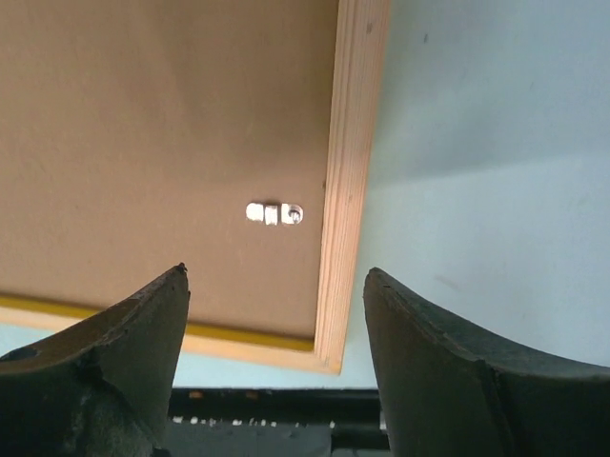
Q1. Give me the range from the camera to the wooden rail at (x=354, y=143). [meters]
A1. 0.166

Q2. Give me the range from the camera to the backing board at (x=111, y=124). [meters]
A2. 0.176

Q3. Give me the range from the camera to the spot at (x=609, y=193). [meters]
A3. 0.166

Q4. Give me the range from the camera to the spot at (x=3, y=197). [meters]
A4. 0.206

Q5. Give me the range from the camera to the spot at (x=27, y=236). [meters]
A5. 0.219

